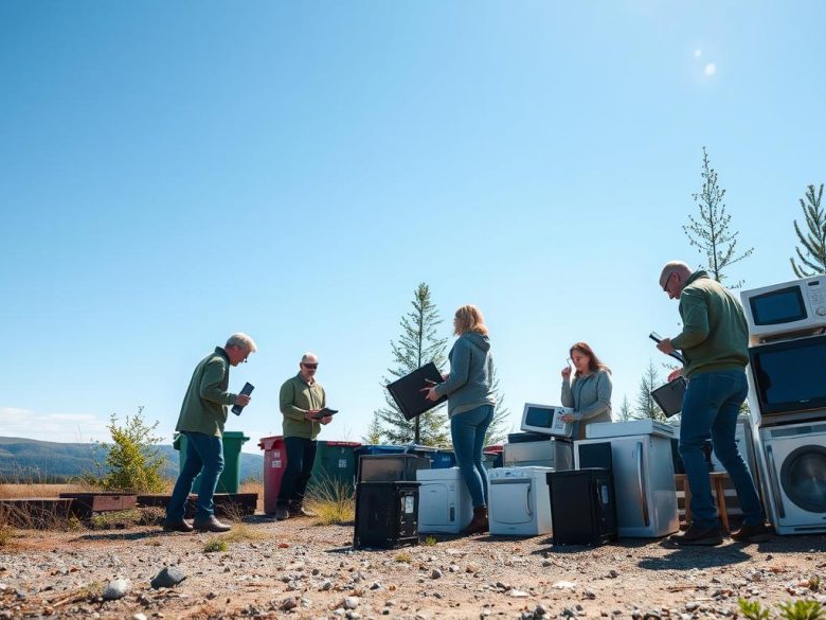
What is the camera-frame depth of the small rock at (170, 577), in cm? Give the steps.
Opposite edges: (150, 584), (185, 572)
Physical size across the line of sight ≈ 18.4 cm
Apparent size = √((185 - 150)² + (584 - 572)²) = 37 px
Focal length ≈ 630 px
Distance = focal length · physical size / apparent size = 630 · 18.4 / 37 = 313.3 cm
